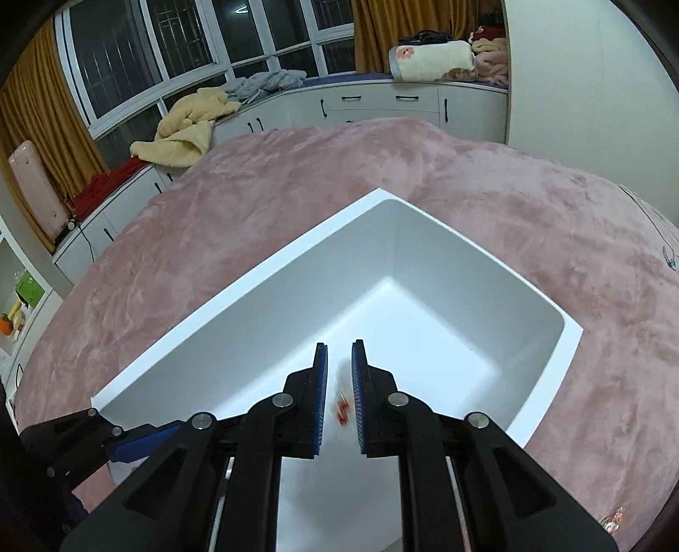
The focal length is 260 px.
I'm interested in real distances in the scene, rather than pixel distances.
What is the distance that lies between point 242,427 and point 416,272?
0.623 ft

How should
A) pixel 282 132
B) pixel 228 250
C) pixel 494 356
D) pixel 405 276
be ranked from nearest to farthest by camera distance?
1. pixel 494 356
2. pixel 405 276
3. pixel 228 250
4. pixel 282 132

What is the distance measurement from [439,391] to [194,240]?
452 millimetres

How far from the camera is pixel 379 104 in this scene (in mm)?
1246

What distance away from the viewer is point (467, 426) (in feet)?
0.21

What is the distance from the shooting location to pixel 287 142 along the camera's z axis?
1.947 ft

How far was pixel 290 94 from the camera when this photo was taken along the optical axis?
4.758 feet

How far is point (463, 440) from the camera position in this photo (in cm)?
6.3

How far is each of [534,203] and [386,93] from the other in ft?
4.19

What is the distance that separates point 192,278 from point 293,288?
0.827 ft

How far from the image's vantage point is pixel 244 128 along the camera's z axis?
1.33 metres

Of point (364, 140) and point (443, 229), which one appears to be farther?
point (364, 140)

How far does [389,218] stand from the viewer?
0.657 ft

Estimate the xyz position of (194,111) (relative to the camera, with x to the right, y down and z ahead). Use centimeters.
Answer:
(-79.9, -94.2, 104.0)

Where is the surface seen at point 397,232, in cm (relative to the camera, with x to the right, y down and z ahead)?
(4.8, -4.2, 20.8)

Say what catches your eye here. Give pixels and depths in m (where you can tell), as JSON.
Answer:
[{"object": "folded blanket", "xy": [433, 62]}, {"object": "cabinet bench", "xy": [382, 102], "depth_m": 1.226}]

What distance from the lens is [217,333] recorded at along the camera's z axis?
15.3 cm

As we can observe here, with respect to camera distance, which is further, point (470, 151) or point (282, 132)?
point (282, 132)
